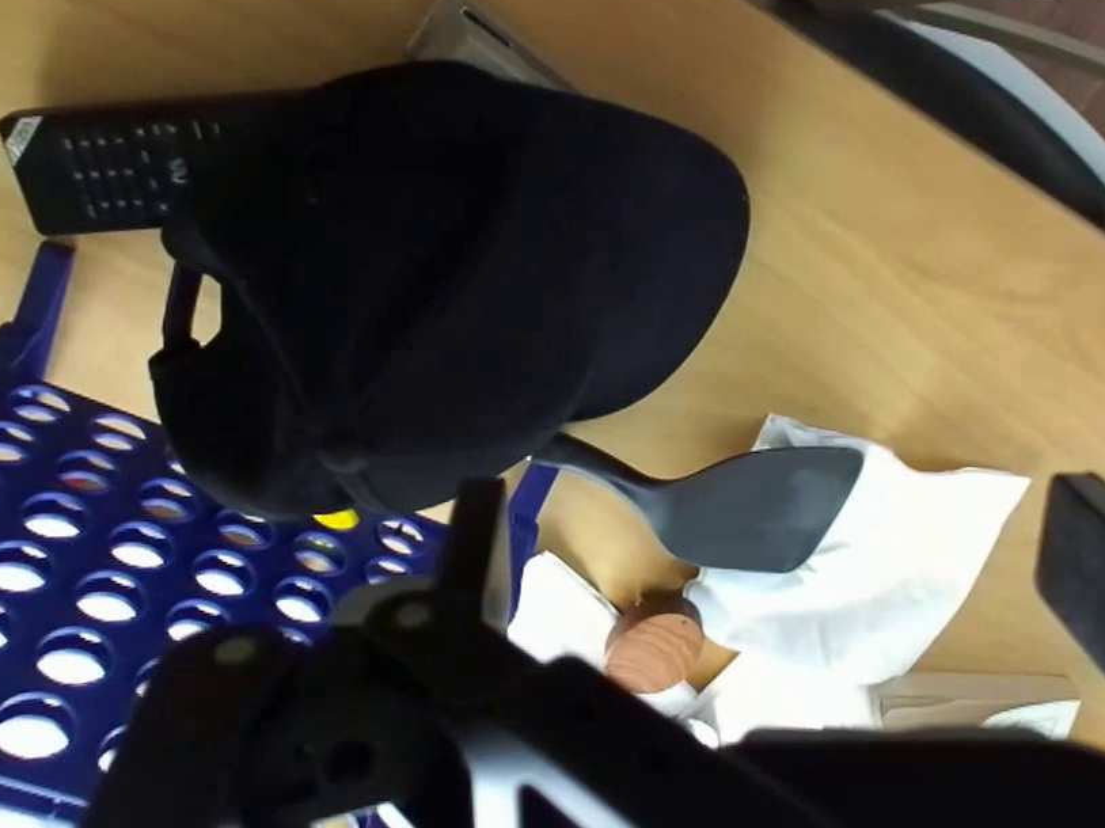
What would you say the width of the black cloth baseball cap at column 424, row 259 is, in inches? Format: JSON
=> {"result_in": 6.3}
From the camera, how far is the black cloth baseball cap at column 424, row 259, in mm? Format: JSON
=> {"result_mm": 342}
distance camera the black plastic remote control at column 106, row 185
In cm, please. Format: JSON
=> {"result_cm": 45.1}
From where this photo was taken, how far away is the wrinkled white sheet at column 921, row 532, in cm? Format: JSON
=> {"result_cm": 56.9}
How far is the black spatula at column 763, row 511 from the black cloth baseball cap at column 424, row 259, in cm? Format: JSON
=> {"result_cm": 27.5}
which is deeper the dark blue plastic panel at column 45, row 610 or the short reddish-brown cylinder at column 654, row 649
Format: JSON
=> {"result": "short reddish-brown cylinder"}
